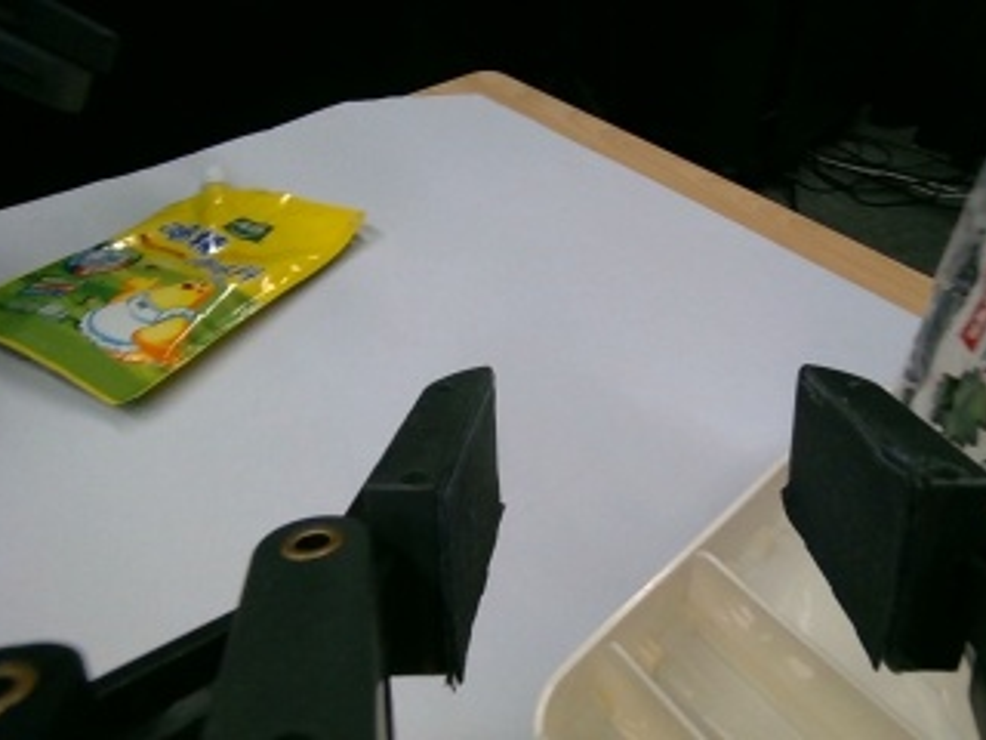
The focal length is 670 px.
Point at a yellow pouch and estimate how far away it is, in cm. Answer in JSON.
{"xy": [115, 316], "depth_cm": 38.0}
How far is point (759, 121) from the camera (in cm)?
164.1
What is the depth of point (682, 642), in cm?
27.1
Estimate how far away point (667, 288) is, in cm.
44.4
